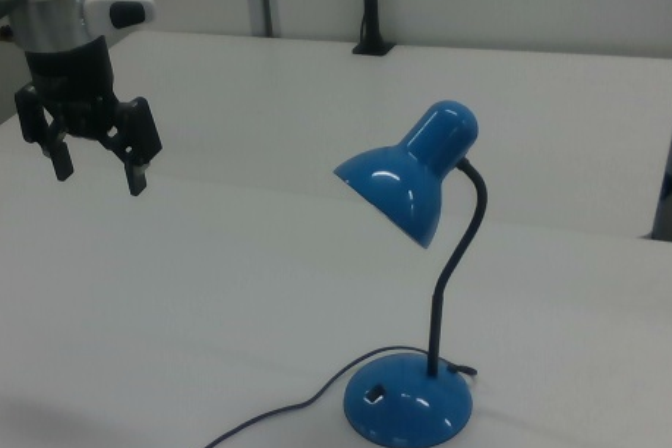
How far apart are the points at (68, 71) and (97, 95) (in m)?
0.04
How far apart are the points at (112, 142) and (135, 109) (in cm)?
4.5
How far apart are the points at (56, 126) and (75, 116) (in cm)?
2.6
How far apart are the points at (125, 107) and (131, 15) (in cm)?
8.6
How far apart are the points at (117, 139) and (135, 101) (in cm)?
4.5
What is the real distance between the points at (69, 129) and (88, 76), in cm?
8.1
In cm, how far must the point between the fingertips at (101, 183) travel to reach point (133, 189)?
5.1
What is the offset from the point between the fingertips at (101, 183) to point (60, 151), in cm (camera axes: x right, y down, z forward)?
-4.2, -3.3, 0.0
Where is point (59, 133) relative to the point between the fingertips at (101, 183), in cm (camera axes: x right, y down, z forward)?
-3.6, -4.7, -3.8
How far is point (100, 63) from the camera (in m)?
0.82
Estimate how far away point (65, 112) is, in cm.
85.8
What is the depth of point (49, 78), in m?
0.81
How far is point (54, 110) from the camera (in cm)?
86.8
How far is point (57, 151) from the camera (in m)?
0.91
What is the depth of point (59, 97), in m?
0.82
